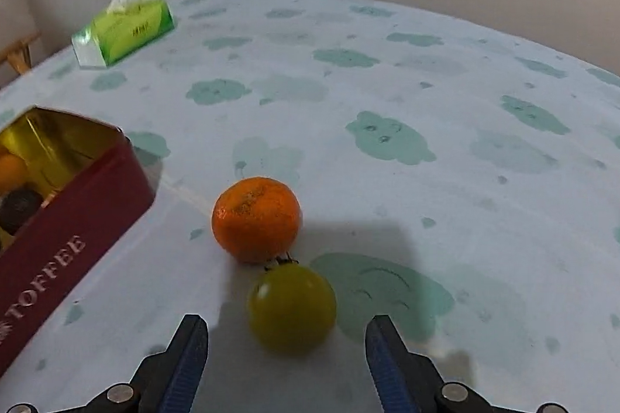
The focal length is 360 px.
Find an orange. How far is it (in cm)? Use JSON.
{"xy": [257, 217], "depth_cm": 15.7}
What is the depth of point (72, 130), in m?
0.23
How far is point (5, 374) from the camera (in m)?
0.14
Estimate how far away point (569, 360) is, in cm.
11.8
